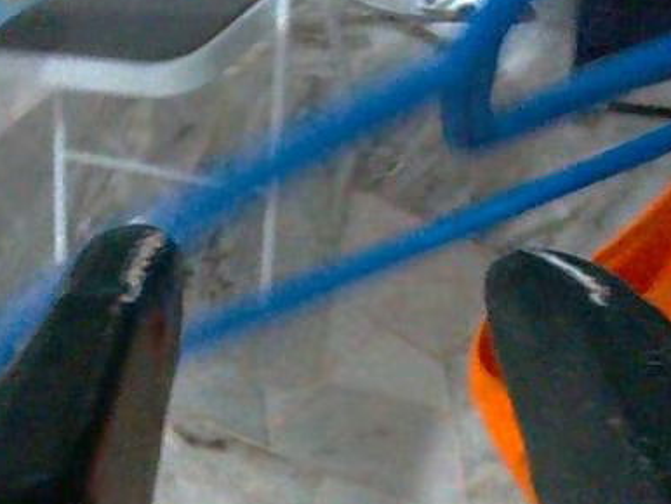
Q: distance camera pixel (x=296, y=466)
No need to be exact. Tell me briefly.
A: Roughly 87 centimetres.
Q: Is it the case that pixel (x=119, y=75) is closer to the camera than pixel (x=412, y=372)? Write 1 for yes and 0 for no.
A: 1
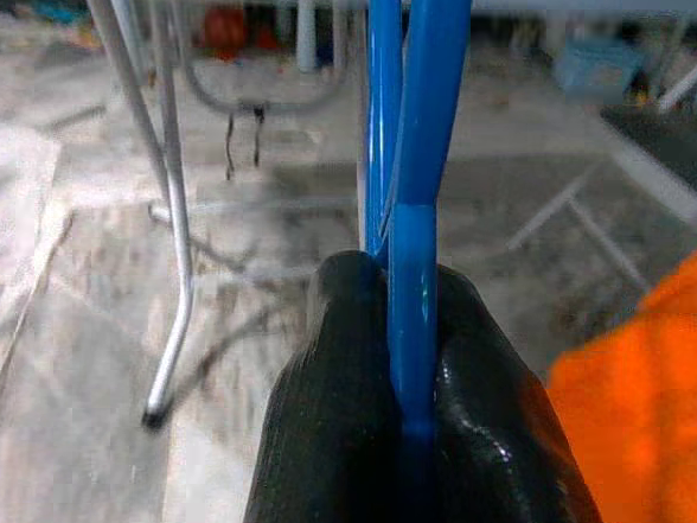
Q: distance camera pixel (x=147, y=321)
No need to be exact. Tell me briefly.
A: Roughly 97 centimetres.
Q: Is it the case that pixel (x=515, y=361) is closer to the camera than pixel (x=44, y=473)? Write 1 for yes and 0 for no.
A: 1
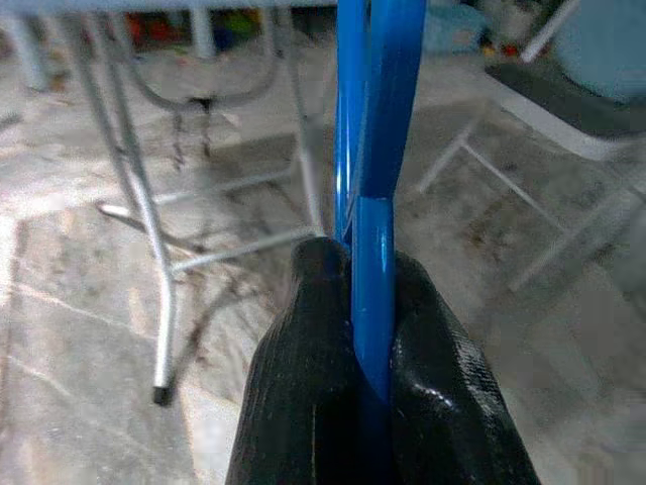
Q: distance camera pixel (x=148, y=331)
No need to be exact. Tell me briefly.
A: Roughly 86 centimetres.
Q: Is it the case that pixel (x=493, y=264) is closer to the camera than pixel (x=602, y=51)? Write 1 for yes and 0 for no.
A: 0
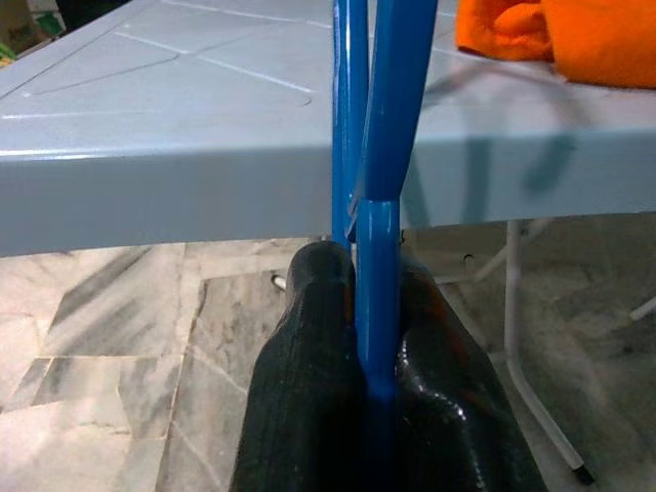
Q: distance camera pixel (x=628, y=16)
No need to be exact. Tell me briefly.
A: Roughly 19 centimetres.
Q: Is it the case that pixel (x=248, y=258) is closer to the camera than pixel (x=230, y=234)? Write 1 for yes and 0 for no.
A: 0
